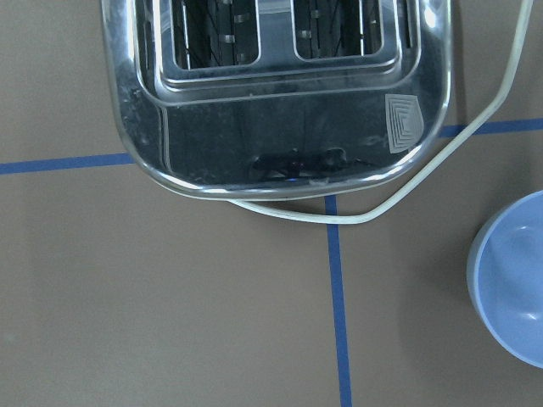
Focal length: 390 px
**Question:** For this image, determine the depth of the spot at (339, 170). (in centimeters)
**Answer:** About 17.4 cm.

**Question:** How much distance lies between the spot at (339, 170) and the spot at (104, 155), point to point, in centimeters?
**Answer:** About 26.6 cm.

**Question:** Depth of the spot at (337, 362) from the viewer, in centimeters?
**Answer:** About 35.6 cm.

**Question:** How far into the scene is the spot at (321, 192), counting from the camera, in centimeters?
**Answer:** About 17.9 cm.

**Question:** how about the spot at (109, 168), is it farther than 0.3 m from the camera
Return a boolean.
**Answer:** True

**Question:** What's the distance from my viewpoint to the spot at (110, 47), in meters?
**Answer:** About 0.182 m.

